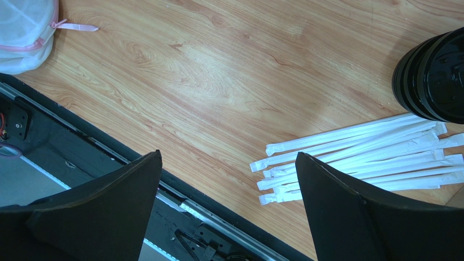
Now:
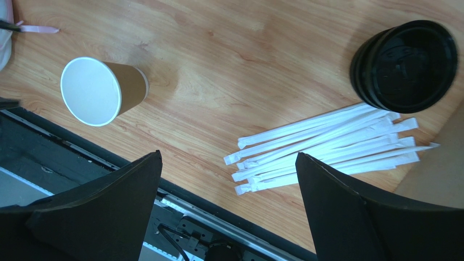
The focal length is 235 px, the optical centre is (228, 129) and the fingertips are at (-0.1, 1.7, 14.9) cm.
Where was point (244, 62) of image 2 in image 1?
[278, 67]
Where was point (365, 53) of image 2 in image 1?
[415, 59]
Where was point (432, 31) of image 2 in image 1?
out of view
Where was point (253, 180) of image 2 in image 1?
[279, 190]
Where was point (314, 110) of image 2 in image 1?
[350, 119]
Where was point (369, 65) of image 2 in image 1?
[422, 70]
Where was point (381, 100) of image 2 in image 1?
[434, 108]
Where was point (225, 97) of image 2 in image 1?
[256, 101]
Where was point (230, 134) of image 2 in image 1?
[257, 140]
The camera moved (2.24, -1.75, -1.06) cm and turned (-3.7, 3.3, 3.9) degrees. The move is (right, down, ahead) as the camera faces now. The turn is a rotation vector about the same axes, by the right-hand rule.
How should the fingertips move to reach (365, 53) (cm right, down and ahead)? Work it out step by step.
Same point in image 1: (415, 59)
Lens distortion: small
Without the rotation = (415, 59) rotated by (3.7, -3.3, -3.9) degrees = (392, 34)
Shift in x = 392 − 365 = 27 px
Pixels from centre = 392 − 228 = 164 px
Depth = (focal length × move right − pixels from centre × move ahead) / shift = (235 × 2.24 − 164 × (-1.06)) / 27 = (526.4 − (-173.84)) / 27 = 700.24 / 27 = 25.9 cm
Right of the camera ≈ 15.3 cm
Down from the camera ≈ -8.5 cm
Offset = (right, down, depth) − fingertips = (15.3, -8.5, 25.9) − (-0.1, 1.7, 14.9) = (15.4, -10.2, 11.0) cm
Between the fingers? no
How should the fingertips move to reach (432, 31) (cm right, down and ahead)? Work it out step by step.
Same point in image 1: out of view, so can't triangulate
Depth ≈ 22.7 cm
Right of the camera ≈ 19.9 cm
Down from the camera ≈ -9.6 cm
Offset = (right, down, depth) − fingertips = (19.9, -9.6, 22.7) − (-0.1, 1.7, 14.9) = (20.0, -11.3, 7.8) cm
Between the fingers? no
